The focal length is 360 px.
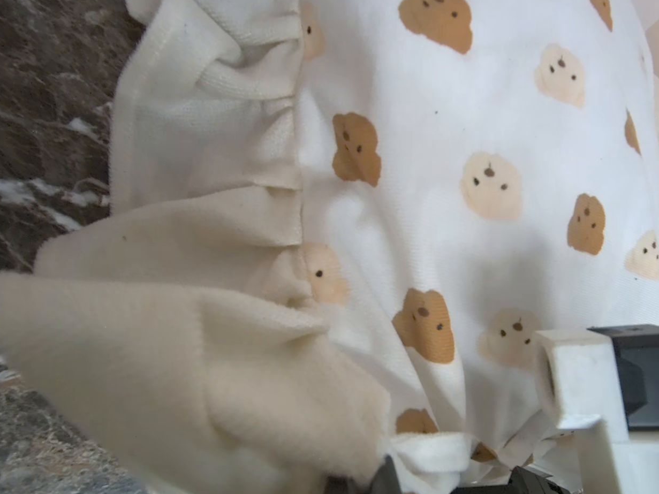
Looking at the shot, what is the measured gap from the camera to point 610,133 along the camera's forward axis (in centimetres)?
19.3

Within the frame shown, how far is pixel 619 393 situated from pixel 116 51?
0.262 meters

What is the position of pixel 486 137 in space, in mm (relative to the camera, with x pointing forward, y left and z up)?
(160, -71, 46)

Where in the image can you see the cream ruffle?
[184,352]

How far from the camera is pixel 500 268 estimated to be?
0.160 metres

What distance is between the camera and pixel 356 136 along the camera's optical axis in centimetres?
15.0

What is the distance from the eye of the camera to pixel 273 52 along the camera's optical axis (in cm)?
16.3

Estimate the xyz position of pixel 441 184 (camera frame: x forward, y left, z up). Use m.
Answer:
(0.152, -0.048, 0.025)

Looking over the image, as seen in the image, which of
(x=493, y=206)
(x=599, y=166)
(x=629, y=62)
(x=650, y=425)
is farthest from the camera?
(x=629, y=62)

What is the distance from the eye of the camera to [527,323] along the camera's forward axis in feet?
0.539

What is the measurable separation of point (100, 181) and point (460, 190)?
0.172 meters

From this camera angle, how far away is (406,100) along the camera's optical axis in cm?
14.9

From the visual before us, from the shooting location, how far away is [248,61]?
0.169 meters

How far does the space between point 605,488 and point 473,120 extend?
0.469 feet

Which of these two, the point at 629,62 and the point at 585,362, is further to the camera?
the point at 629,62

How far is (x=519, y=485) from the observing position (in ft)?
0.497

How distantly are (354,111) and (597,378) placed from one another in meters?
0.129

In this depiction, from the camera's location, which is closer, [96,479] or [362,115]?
[362,115]
